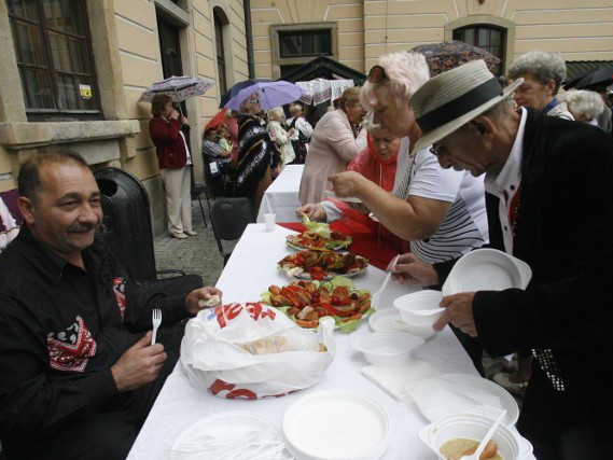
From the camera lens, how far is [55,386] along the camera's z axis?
4.88ft

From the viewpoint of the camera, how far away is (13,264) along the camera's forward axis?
64.8 inches

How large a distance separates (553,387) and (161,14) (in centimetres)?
822

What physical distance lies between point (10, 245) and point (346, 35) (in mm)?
15305

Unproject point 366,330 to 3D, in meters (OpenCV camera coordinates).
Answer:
(0.25, 0.42, 1.77)

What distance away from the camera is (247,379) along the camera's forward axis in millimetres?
1308

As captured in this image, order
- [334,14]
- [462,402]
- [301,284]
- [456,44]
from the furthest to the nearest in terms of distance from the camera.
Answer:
[334,14] > [456,44] > [301,284] > [462,402]

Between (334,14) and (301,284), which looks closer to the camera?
(301,284)

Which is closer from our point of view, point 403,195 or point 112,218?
point 403,195

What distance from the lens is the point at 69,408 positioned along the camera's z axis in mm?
1483

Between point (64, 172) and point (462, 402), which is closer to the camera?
point (462, 402)

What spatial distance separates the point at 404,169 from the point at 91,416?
1.78 meters

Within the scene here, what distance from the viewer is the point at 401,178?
2250 mm

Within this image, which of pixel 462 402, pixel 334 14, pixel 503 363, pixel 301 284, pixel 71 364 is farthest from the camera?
pixel 334 14

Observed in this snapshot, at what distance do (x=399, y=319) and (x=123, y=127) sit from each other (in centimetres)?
504

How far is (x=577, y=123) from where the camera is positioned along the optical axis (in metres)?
1.23

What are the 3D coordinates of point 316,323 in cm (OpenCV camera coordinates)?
(4, 38, 170)

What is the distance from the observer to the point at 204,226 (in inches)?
300

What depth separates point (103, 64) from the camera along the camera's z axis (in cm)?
552

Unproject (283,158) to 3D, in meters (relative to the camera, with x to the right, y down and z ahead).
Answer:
(-0.48, -1.53, 9.14)

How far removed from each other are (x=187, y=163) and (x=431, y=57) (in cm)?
532

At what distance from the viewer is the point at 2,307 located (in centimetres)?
150

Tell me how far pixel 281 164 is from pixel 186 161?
2.46 m
